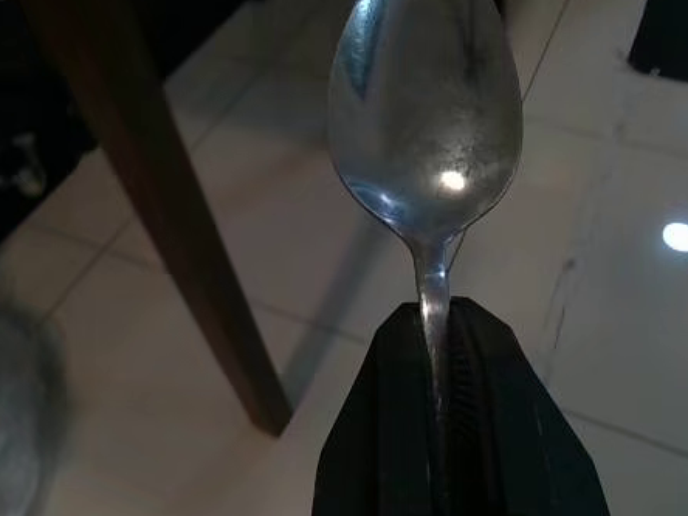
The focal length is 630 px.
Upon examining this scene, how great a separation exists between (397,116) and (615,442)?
782 millimetres

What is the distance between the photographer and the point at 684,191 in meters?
1.010

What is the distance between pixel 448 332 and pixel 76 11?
33.3cm

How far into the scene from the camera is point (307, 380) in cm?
86.7

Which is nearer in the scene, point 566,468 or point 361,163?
point 566,468

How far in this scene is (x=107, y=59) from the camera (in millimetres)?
378

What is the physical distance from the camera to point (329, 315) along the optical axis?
0.926 meters

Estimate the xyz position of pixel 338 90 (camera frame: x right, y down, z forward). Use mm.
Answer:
(-1, -34, 126)

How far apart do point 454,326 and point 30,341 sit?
0.973 m

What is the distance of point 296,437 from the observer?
821 millimetres

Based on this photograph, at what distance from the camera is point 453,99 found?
0.116m

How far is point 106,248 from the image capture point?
104.5cm

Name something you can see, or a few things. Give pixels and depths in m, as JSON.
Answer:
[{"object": "silver spoon", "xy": [425, 112], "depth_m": 0.116}]

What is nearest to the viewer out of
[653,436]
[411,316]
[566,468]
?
[566,468]

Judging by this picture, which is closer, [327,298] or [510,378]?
[510,378]

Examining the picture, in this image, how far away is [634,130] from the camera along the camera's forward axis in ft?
3.643

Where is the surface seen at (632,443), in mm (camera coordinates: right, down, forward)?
(359, 231, 776)
